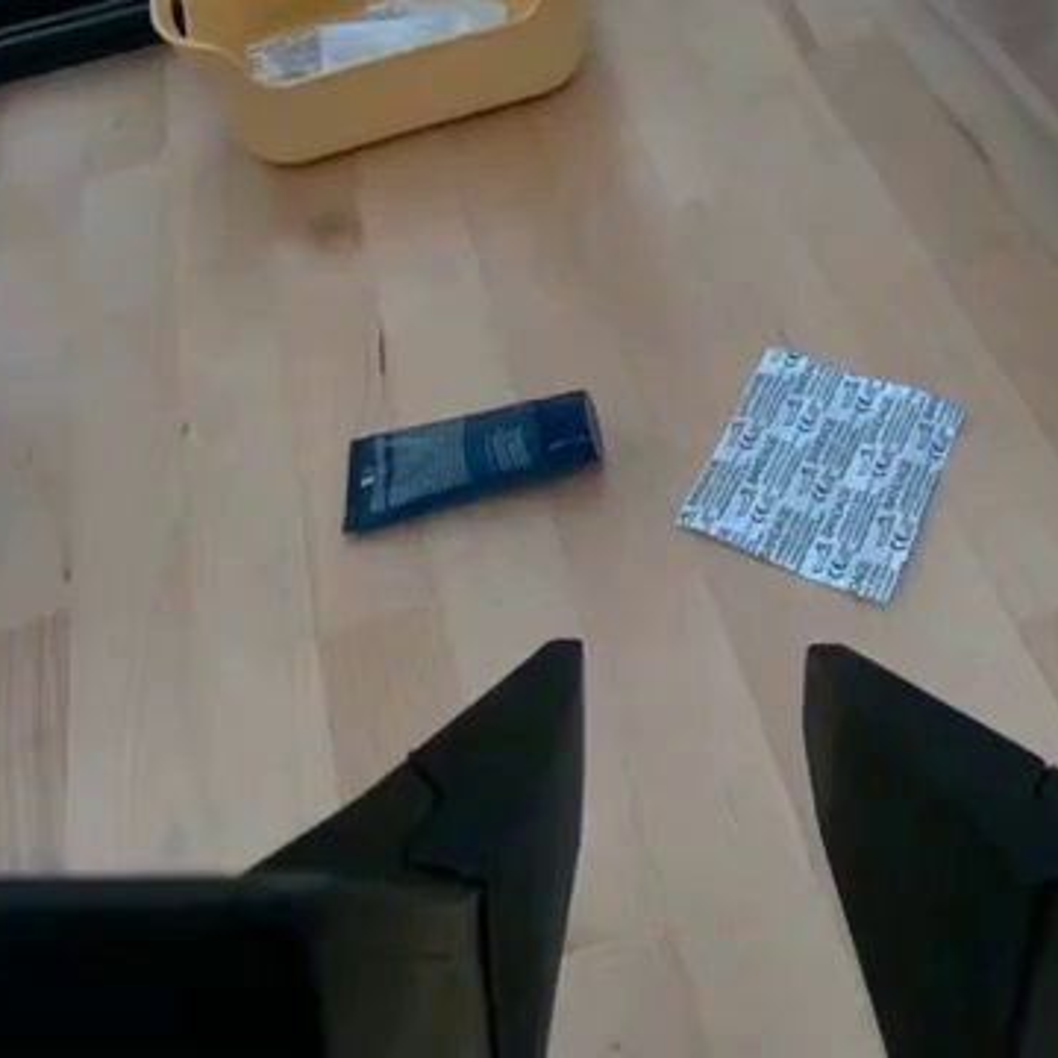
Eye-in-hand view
What width must the gripper clear to close on the dark tube @ x=471, y=462, in centimeters? Reply in plain English. Measured across, the dark tube @ x=471, y=462 comes to 3.4 cm.
Measure the straight-line distance from the blister pack @ x=827, y=471 to the dark tube @ x=471, y=462. Use centimeters. Reply in plain English. Going straight from the blister pack @ x=827, y=471 to the dark tube @ x=471, y=462 covers 13.4 cm.
Can I get the width of the blister pack @ x=827, y=471, in centimeters? Reply in plain English. The blister pack @ x=827, y=471 is approximately 8.0 cm in width.
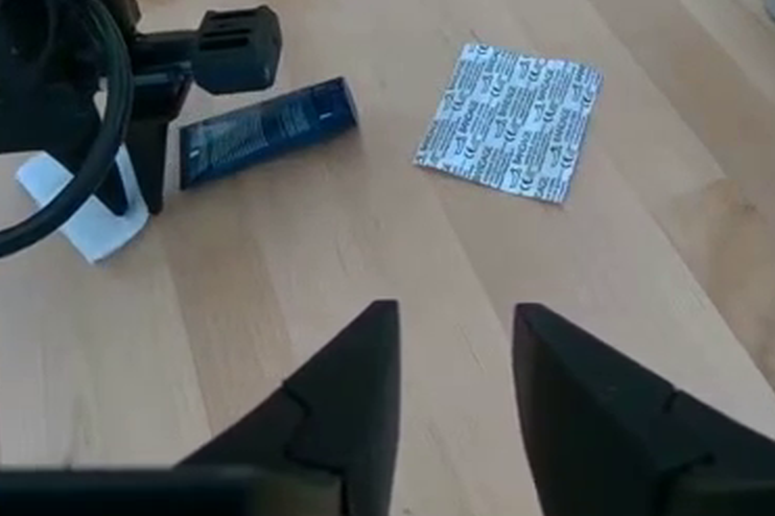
Measure the straight-line distance from the blister pack @ x=512, y=126 to the dark blue tube @ x=264, y=128. Use centimeters. Reply in plain English. Going straight from the blister pack @ x=512, y=126 to the dark blue tube @ x=264, y=128 covers 13.5 cm.
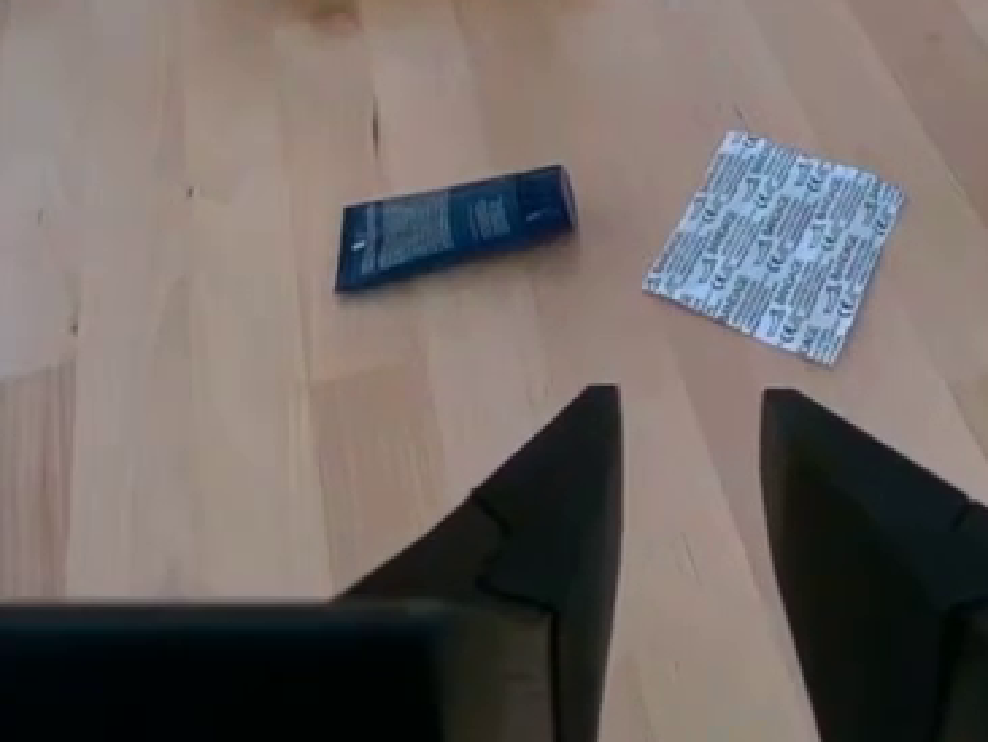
Measure the straight-line distance from the dark blue tube @ x=454, y=227 to the patterned flat sachet @ x=778, y=244. Use centimeters. Reply in plain English. Going straight from the dark blue tube @ x=454, y=227 to the patterned flat sachet @ x=778, y=244 covers 13.3 cm.
